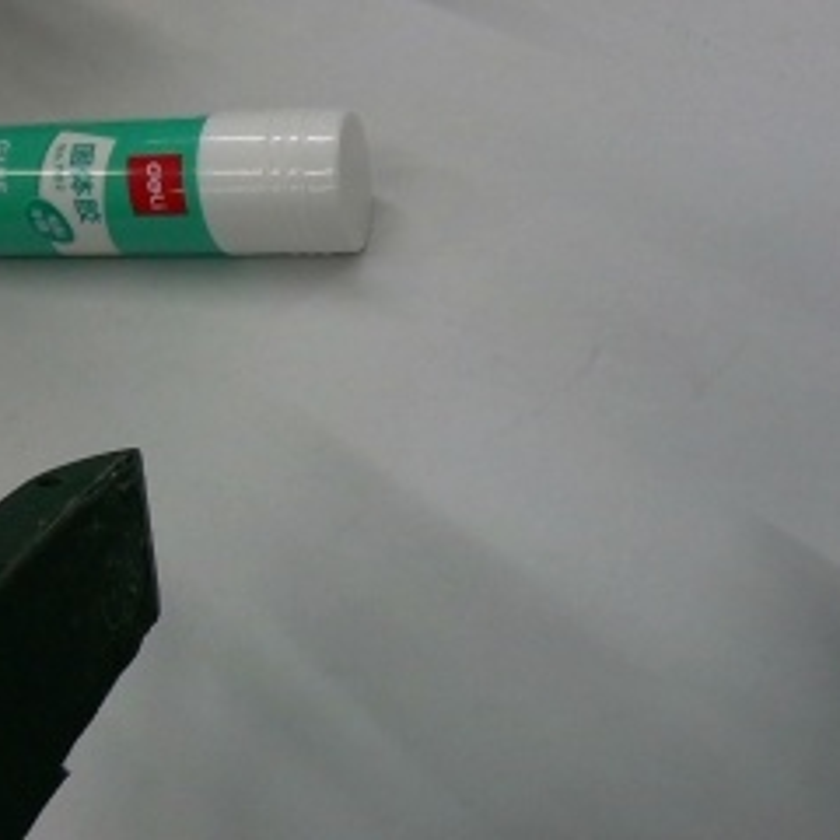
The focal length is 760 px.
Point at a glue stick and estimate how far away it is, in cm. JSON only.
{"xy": [236, 183], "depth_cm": 13.1}
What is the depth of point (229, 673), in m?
0.113
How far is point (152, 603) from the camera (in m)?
0.087
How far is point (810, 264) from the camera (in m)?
0.136
